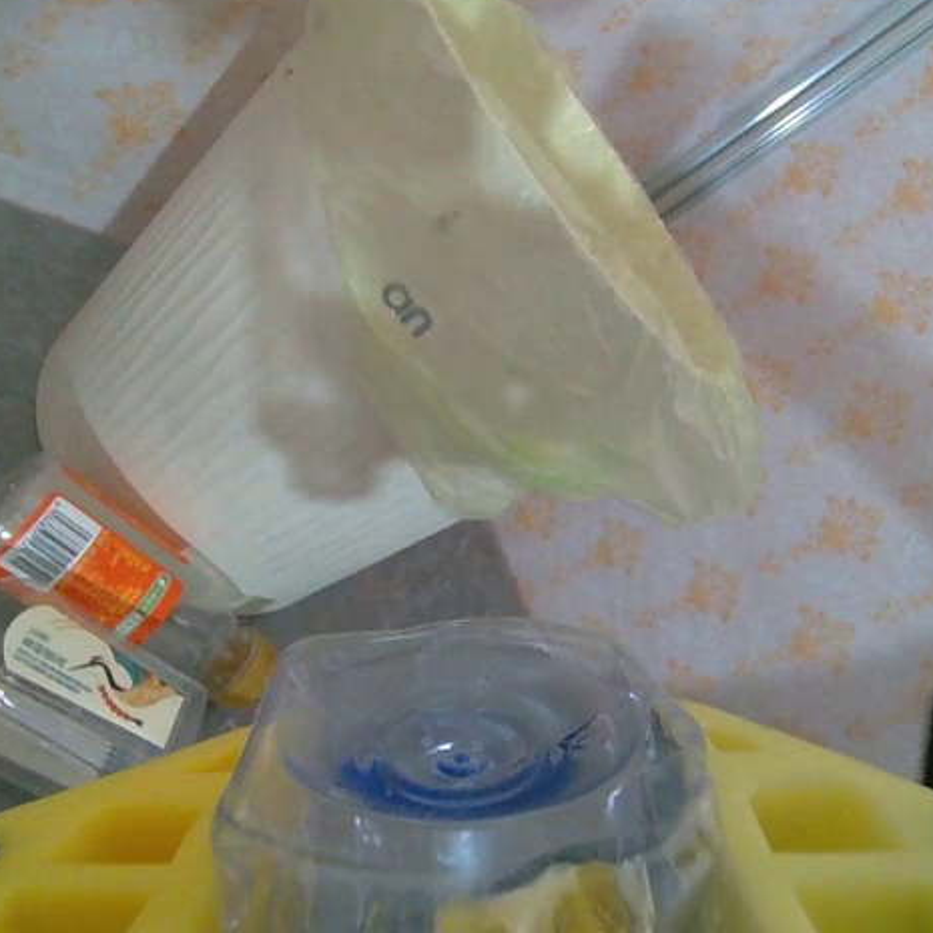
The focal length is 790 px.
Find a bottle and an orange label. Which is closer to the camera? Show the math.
Bottle: pixel (53, 703), depth: about 29.8 cm
Orange label: pixel (61, 552), depth: about 33.6 cm
Comparison: 29.8 < 33.6
Closer: bottle
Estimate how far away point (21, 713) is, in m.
0.292
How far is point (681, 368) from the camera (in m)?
0.310
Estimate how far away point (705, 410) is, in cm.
33.2
